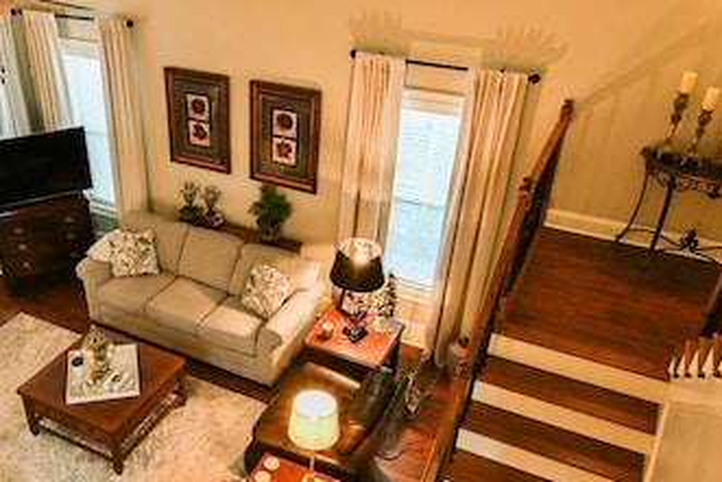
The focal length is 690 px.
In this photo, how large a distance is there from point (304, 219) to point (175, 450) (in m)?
2.39

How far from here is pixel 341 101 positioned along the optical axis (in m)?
5.76

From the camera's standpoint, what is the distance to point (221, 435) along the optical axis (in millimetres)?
5301

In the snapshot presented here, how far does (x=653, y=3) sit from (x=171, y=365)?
4.13m

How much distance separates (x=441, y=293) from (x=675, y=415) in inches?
103

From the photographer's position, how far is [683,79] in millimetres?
4548

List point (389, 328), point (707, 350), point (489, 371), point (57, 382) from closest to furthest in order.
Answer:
point (707, 350) → point (489, 371) → point (57, 382) → point (389, 328)

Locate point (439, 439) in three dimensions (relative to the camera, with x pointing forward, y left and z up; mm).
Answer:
(3254, -347, -926)

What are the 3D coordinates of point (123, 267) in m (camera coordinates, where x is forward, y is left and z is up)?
(6.15, 2.22, -0.24)

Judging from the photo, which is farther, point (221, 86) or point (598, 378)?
point (221, 86)

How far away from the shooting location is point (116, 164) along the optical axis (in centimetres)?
669

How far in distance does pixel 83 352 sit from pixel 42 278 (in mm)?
2088

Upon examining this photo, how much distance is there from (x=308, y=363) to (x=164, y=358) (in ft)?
3.85

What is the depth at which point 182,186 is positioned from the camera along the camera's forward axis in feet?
22.1

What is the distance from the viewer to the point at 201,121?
6299 millimetres

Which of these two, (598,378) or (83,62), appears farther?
(83,62)

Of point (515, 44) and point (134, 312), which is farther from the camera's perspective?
point (134, 312)

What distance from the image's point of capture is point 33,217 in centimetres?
644

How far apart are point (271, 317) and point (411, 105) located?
2.04 meters

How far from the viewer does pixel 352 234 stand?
6086mm

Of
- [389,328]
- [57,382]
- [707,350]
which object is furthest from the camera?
[389,328]

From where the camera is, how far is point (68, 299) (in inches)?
263

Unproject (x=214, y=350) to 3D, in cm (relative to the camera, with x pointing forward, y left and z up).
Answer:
(586, 129, -96)
